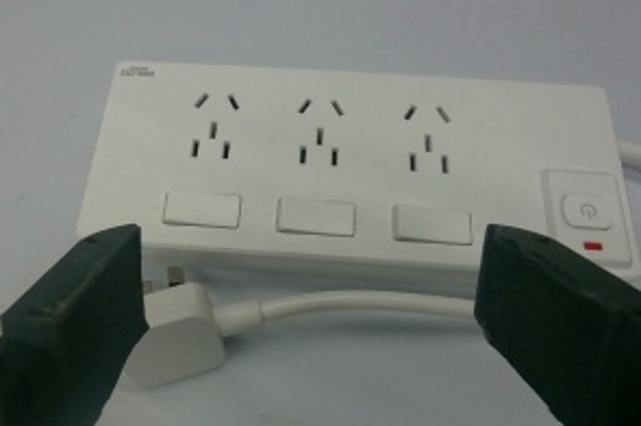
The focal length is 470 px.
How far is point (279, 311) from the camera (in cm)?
17.3
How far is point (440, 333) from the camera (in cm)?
18.8
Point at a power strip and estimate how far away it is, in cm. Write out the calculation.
Position in the image: (287, 170)
Edges: (93, 164), (625, 196)
Apparent size = sqrt((625 - 93)**2 + (196 - 164)**2) = 533 px
Actual size ~ 20.9 cm
Depth = focal length * actual size / apparent size = 470 * 20.9 / 533 = 18.4 cm
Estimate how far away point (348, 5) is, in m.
0.251
